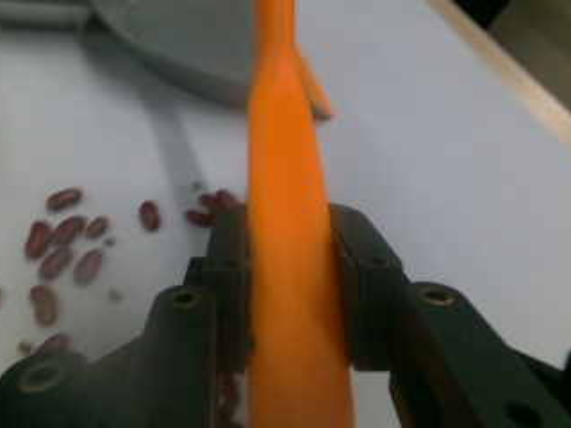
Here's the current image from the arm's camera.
distance from camera to the point at column 338, row 261, in m? Number only. 0.087
How far away does the point at column 106, row 123 sit from the point where this was shot, in m? Number only. 0.206
Say the depth of the point at column 61, row 31. (Unit: m) Number only. 0.241
Say which is more distant from the camera: the point at column 430, row 213 or the point at column 266, row 321. point at column 430, row 213
